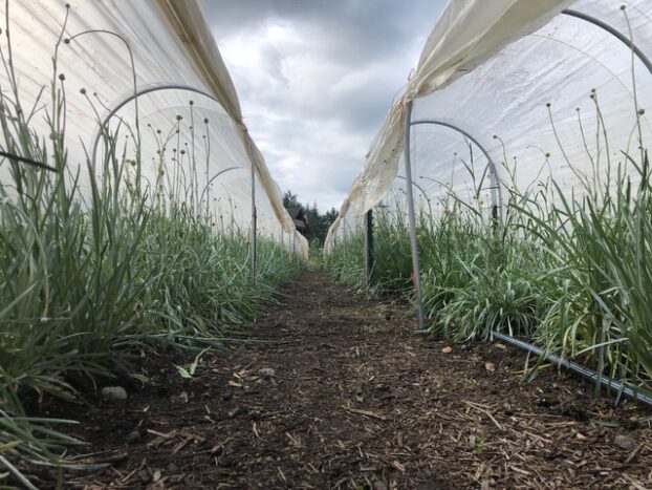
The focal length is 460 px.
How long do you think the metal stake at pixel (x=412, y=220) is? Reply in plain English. Probably 1.10 m.
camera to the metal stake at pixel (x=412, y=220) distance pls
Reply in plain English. It's about 2.26 m away.
